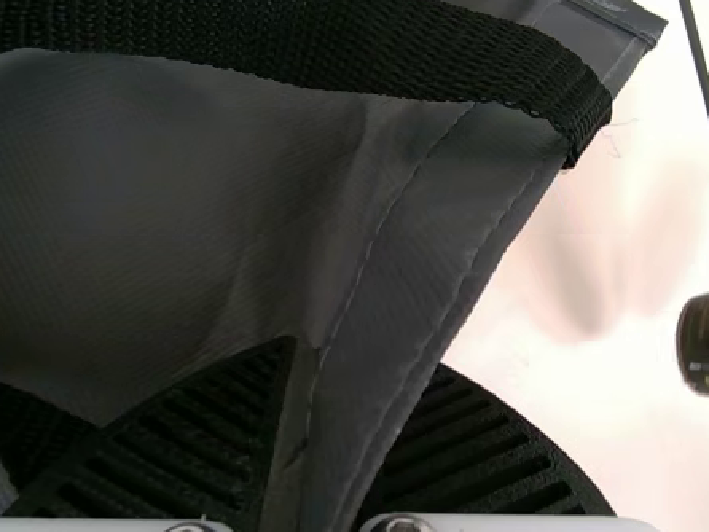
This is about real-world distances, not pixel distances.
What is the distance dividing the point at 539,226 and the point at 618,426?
0.486ft

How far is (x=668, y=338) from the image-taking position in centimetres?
45.4

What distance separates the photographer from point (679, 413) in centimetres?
44.7

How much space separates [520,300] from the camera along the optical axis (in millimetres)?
392

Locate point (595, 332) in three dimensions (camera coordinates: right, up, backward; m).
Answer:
(0.165, -0.045, -0.419)

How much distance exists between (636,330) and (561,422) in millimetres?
101

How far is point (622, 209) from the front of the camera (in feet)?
1.486

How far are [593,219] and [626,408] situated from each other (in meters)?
0.135

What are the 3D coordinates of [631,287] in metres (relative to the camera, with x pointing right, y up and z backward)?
(0.202, -0.016, -0.444)

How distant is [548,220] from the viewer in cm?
41.6

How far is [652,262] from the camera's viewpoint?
1.509ft

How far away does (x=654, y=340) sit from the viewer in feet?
1.465

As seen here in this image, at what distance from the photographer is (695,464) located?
0.447 meters

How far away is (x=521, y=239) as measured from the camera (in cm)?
40.1

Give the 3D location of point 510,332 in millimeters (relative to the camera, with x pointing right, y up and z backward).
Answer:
(98, -41, -384)

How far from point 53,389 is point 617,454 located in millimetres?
356
